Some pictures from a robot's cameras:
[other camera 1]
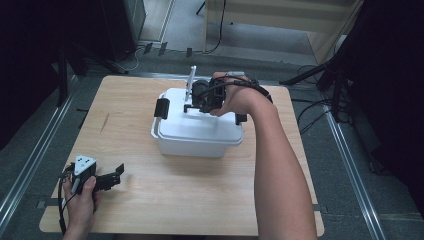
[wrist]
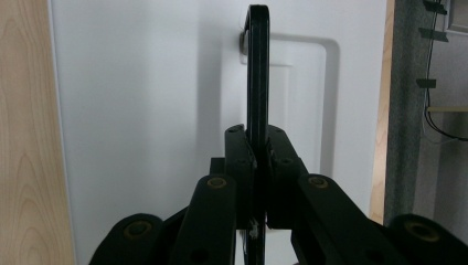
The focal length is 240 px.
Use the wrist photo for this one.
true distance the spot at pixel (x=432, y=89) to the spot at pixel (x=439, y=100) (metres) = 0.08
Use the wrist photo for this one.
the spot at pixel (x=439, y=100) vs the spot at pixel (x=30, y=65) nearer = spot at pixel (x=30, y=65)
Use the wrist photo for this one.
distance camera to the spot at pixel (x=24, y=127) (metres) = 0.23
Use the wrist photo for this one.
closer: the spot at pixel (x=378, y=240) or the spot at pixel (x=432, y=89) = spot at pixel (x=378, y=240)
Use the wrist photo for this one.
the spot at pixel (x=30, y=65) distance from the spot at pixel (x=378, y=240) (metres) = 0.30
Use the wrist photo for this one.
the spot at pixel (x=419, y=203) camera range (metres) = 1.27
